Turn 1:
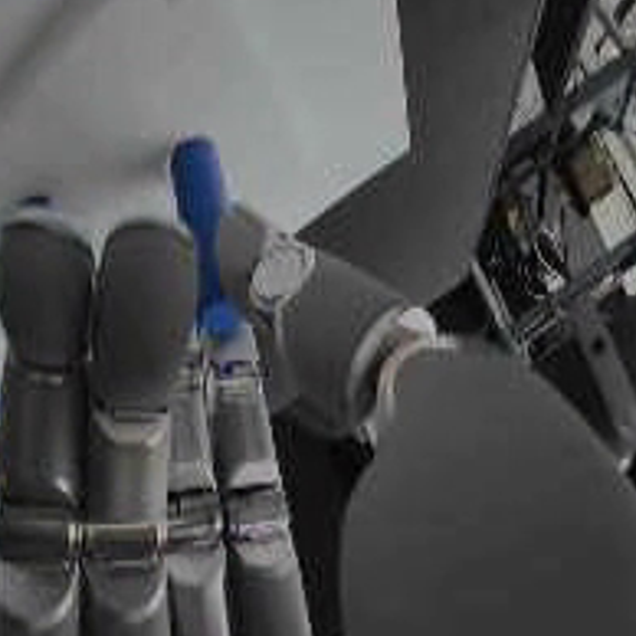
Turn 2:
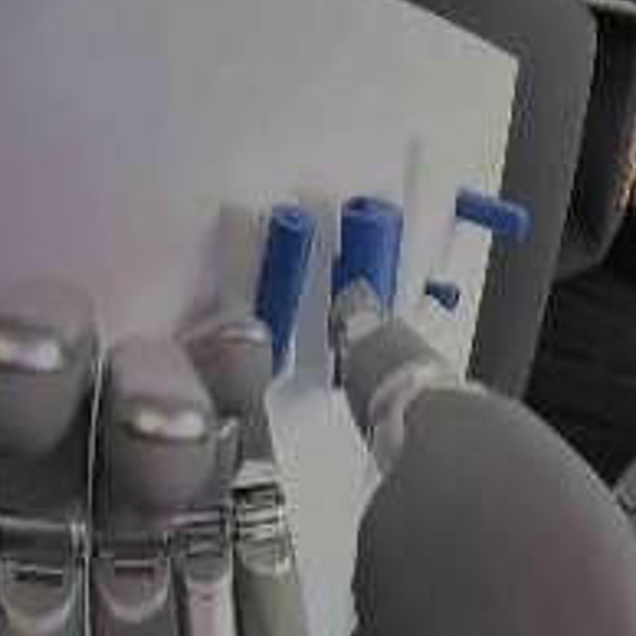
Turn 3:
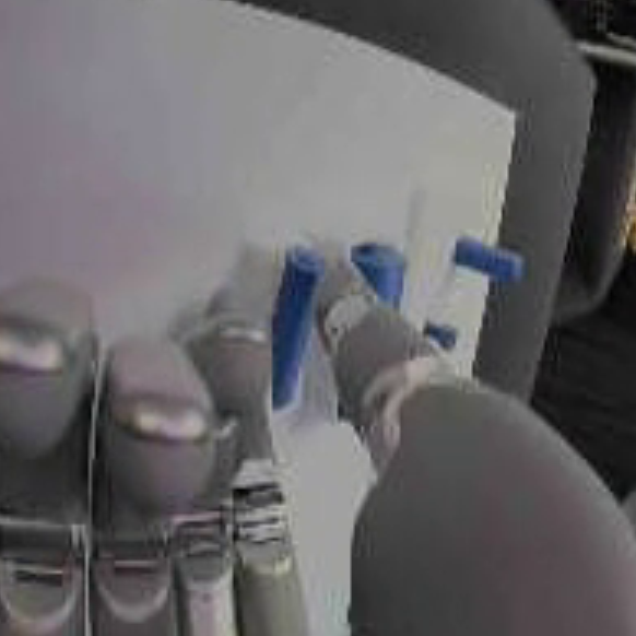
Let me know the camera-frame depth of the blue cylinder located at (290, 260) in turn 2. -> roughly 0.149 meters
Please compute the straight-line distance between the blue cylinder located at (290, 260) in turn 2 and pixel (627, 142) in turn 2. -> roughly 1.463 meters
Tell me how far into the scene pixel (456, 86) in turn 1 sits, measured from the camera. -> roughly 0.212 meters
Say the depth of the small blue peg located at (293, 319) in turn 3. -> roughly 0.152 meters
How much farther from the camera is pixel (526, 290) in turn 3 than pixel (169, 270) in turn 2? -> 0.363 meters
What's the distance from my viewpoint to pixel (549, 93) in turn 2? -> roughly 0.404 meters
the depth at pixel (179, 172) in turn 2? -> roughly 0.124 meters
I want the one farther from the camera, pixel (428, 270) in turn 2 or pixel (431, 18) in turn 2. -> pixel (428, 270) in turn 2
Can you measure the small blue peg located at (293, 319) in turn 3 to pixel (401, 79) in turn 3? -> roughly 0.116 meters
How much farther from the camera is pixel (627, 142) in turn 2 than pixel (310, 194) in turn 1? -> 0.934 meters
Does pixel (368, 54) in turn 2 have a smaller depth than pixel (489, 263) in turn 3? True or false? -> true
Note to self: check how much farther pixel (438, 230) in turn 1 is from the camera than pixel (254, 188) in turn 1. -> roughly 0.196 meters
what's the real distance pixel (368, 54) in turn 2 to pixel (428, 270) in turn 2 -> roughly 0.117 meters
